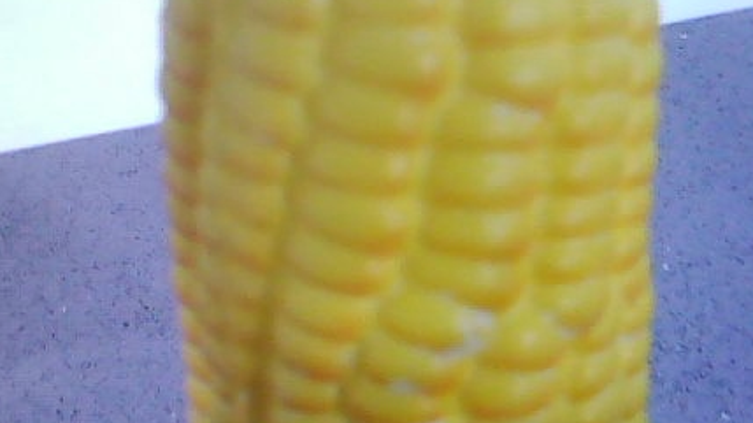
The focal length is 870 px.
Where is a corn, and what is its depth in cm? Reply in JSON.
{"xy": [409, 79], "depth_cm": 7.2}
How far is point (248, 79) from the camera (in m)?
0.076
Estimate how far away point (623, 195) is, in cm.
8.2
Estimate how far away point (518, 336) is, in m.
0.080
